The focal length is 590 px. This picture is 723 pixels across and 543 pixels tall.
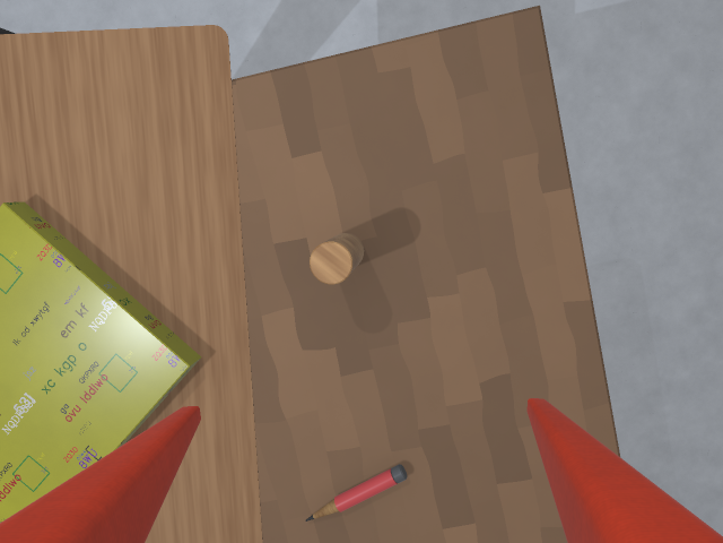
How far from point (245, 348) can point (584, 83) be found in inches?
43.55

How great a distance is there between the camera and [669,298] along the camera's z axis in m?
1.311

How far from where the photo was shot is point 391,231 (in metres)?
0.428

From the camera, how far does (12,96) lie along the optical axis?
17.46 inches

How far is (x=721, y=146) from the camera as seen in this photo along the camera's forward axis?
125.3cm

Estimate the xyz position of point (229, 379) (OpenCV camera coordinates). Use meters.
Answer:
(-0.100, 0.083, 0.457)

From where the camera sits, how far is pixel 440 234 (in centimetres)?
42.5

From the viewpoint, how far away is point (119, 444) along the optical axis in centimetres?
44.8

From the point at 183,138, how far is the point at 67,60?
0.099 m

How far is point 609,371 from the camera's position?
4.428ft

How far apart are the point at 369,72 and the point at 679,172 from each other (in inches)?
43.79

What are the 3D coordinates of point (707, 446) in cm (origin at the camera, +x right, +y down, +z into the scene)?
(82.6, 41.6, 135.0)

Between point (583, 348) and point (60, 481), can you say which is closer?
point (583, 348)

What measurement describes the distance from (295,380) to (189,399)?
85mm

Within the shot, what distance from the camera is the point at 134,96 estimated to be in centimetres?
43.4

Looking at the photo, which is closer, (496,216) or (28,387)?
(496,216)
